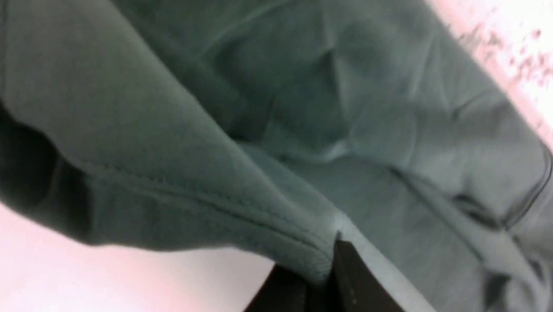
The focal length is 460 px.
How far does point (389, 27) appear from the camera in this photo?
259mm

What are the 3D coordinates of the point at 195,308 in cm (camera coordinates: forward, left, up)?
(28.0, 4.9, -9.2)

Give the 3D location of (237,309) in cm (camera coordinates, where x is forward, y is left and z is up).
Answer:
(28.1, 2.4, -9.3)

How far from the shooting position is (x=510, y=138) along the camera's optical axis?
0.878 ft

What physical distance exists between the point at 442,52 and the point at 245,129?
123mm

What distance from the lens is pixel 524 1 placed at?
10.85 inches

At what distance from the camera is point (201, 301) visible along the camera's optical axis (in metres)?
0.280

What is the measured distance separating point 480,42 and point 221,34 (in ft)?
0.514

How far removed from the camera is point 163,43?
252mm

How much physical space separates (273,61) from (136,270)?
147mm

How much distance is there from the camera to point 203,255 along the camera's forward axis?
0.278 m

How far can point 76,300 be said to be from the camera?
0.277 metres

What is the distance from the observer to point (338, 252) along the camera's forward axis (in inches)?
4.14

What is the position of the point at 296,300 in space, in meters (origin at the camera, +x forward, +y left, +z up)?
(0.086, -0.004, -0.027)

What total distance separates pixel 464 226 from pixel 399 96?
89mm

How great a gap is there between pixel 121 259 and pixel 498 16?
0.886ft

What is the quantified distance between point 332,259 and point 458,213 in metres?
0.198

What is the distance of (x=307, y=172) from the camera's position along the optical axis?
0.267 metres
